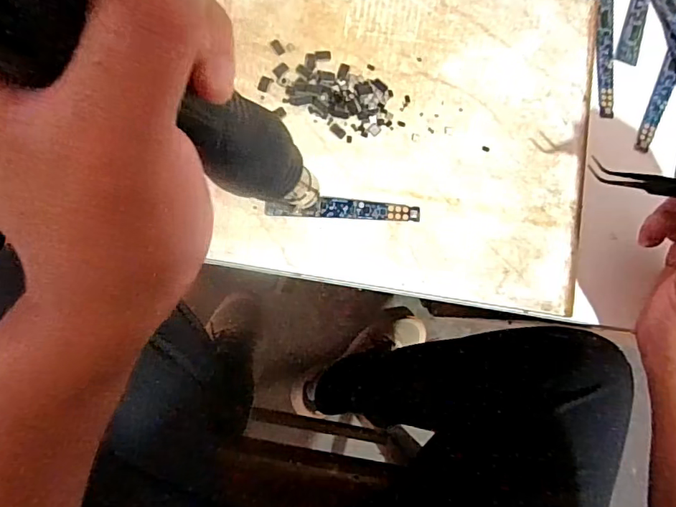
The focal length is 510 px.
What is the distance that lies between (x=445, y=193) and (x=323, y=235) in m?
0.088

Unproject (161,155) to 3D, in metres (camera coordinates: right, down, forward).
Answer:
(-0.043, -0.024, 0.123)

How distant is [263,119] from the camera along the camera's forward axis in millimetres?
231

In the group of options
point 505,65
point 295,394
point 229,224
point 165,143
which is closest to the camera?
point 165,143

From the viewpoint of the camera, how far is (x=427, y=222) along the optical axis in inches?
13.34

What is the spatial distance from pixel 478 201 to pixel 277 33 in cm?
17.8

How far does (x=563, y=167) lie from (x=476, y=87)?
82 millimetres

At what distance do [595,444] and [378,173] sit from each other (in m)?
0.359

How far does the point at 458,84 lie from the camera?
35.4cm

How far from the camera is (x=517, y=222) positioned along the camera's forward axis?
1.135 feet

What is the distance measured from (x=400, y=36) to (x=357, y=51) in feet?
0.109

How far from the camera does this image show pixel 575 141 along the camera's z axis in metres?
0.358

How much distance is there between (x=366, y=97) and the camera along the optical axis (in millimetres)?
344

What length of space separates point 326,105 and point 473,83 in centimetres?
10.6

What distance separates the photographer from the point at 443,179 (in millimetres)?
345

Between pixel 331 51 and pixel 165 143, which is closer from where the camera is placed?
pixel 165 143

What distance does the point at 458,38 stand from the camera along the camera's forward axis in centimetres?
36.0

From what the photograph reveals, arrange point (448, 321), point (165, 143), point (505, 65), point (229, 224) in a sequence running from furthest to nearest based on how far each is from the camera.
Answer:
point (448, 321) > point (505, 65) > point (229, 224) > point (165, 143)

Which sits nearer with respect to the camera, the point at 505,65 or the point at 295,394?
the point at 505,65

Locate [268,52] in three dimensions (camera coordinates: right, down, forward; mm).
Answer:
(-47, -135, 341)

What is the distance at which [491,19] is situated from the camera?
0.363 metres

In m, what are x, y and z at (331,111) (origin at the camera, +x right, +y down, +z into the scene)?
(-0.004, -0.094, 0.337)

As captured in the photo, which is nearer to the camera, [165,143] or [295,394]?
[165,143]
